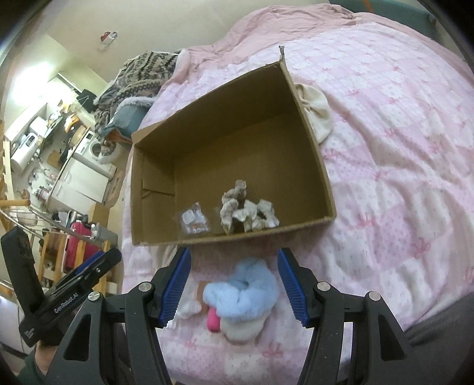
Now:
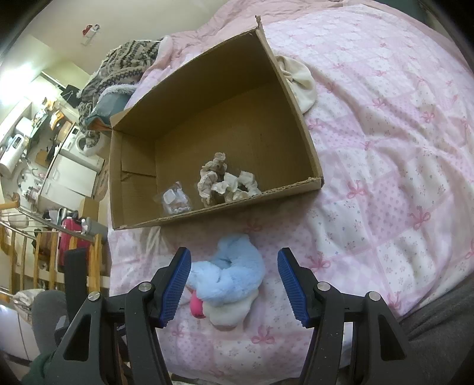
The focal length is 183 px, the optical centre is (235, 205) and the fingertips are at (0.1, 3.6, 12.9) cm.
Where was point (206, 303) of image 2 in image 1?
[224, 320]
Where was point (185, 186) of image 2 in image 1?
[204, 208]
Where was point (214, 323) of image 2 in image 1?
[230, 338]
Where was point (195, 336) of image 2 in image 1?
[208, 349]
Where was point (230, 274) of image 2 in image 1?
[248, 295]
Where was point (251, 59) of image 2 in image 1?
[273, 89]
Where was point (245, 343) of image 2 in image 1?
[256, 356]
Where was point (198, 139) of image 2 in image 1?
[218, 163]
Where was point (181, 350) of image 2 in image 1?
[192, 360]
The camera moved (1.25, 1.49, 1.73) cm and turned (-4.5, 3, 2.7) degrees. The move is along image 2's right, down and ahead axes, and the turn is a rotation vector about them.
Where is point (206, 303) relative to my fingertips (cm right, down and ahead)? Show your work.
In image 1: (224, 320)
Lens distortion: too large to triangulate
Estimated depth ≈ 15.6 cm
Right of the camera ≈ -2.7 cm
Down from the camera ≈ 9.5 cm
From the fingertips = (right, down, depth) - fingertips = (-2.7, 9.5, 15.6) - (0.1, 3.6, 12.9) = (-2.8, 5.9, 2.7) cm
Would closing now pinch that exact spot? no
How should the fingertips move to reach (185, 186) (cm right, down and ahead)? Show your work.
In image 1: (204, 208)
Lens distortion: small
Without the rotation = (204, 208) rotated by (4.5, -3, -2.7) degrees = (194, 195)
Disparity in x = 194 - 185 = 9 px, too small to triangulate
Estimated depth ≈ 29.5 cm
Right of the camera ≈ -8.2 cm
Down from the camera ≈ -3.2 cm
From the fingertips = (right, down, depth) - fingertips = (-8.2, -3.2, 29.5) - (0.1, 3.6, 12.9) = (-8.3, -6.8, 16.6) cm
Would closing now pinch that exact spot? no
